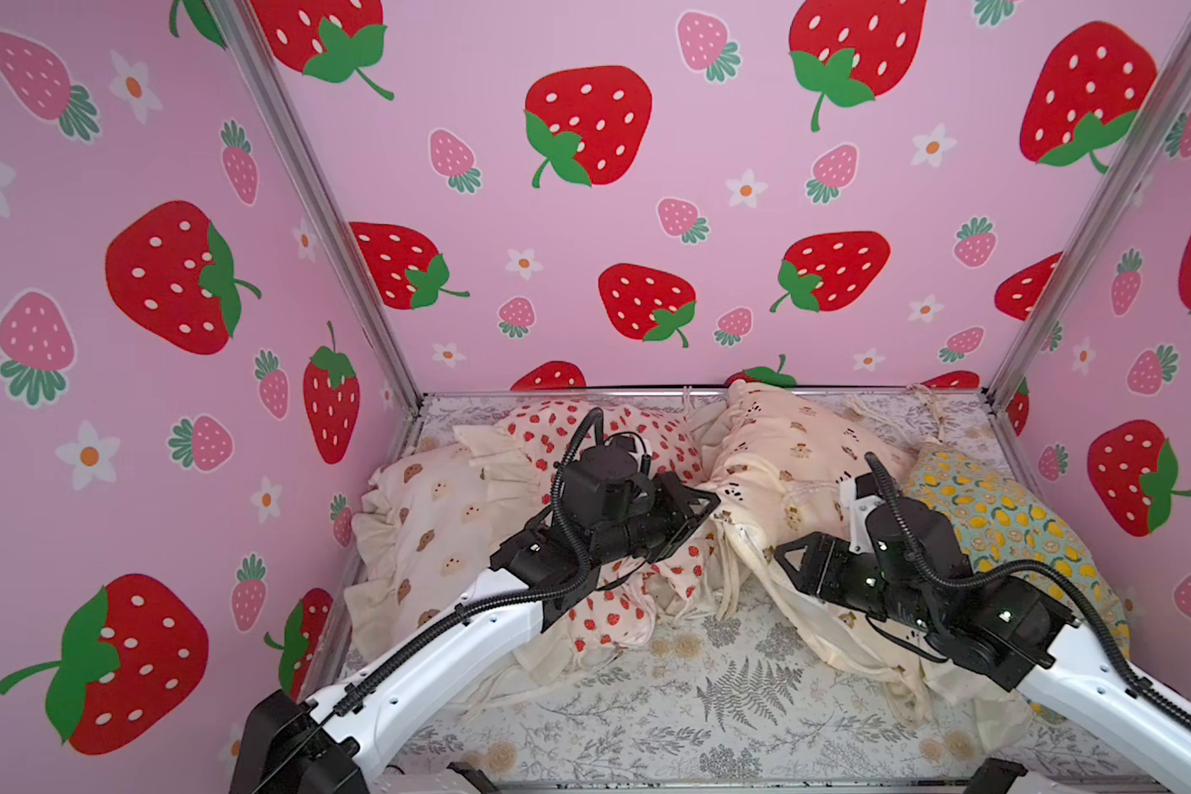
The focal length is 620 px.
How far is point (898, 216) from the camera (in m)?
0.996
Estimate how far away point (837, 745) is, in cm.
82.9
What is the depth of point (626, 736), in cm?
84.0
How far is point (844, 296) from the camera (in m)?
1.116
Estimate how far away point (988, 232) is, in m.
1.010
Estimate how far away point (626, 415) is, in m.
1.056
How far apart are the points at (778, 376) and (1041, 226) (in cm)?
51.3
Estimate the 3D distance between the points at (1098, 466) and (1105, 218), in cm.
38.4
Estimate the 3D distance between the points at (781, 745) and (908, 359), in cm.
77.1
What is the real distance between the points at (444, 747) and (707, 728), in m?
0.356
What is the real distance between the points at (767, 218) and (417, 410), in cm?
77.6
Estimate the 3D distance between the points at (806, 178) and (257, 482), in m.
0.900
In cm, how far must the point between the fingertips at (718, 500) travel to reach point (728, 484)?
4.7
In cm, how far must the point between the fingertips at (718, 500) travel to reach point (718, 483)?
5.1
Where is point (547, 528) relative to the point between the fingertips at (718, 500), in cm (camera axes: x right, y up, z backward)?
-17.8, -1.8, 14.5
